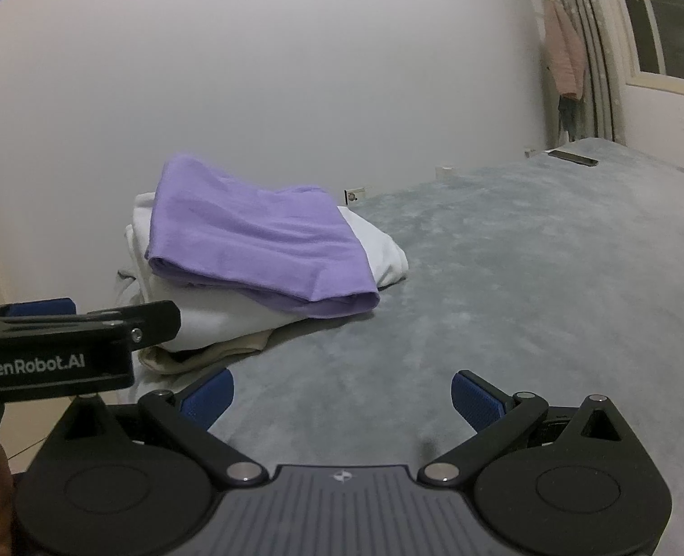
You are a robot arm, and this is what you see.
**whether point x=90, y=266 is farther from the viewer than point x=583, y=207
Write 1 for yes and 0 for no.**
1

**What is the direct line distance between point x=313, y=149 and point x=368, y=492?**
1222 mm

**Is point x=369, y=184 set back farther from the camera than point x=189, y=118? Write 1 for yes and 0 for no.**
1

